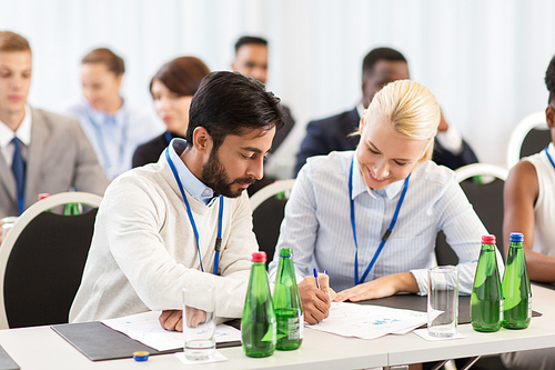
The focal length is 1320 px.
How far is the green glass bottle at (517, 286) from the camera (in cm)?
285.0
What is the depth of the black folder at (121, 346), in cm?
274.6
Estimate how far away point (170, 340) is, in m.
2.82
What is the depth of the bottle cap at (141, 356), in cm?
263.6
